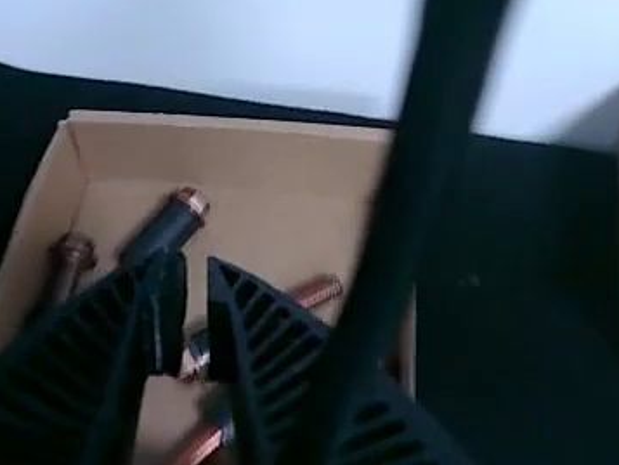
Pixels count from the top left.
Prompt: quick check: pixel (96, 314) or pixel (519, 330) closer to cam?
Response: Pixel (96, 314)

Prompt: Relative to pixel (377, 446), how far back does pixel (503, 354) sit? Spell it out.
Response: Twenty-four centimetres

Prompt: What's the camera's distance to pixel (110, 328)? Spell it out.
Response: Eleven centimetres

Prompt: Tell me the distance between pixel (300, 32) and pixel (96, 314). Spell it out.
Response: Twenty-seven centimetres

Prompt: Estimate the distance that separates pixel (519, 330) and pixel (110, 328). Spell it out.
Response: Twenty-six centimetres

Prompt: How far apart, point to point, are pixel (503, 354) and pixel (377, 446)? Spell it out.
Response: Twenty-five centimetres

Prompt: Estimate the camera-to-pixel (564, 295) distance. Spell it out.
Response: Thirty-five centimetres

